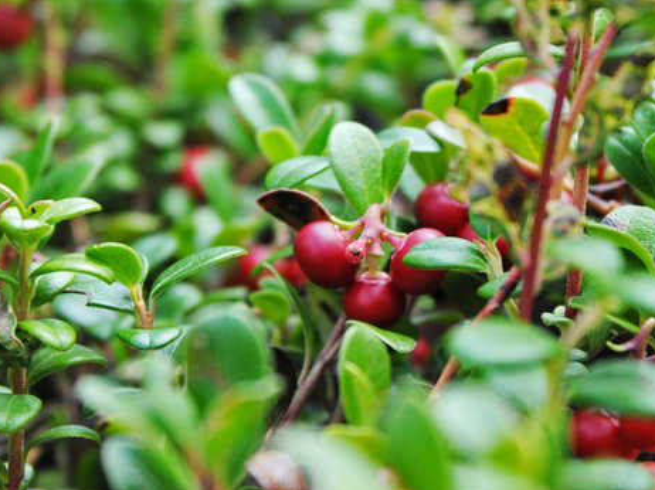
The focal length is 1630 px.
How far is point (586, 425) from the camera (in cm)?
16.2
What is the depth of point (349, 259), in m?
0.183
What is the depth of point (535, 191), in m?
0.162
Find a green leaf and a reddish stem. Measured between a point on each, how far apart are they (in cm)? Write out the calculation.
Green leaf: pixel (638, 388), depth ≈ 14.5 cm
Reddish stem: pixel (545, 181), depth ≈ 15.6 cm
Difference in the image plane ≈ 1.9 cm
Depth difference = 15.6 - 14.5 = 1.1 cm
Distance = sqrt(difference in the image plane^2 + depth difference^2) = sqrt(1.9^2 + 1.1^2) = 2.2 cm
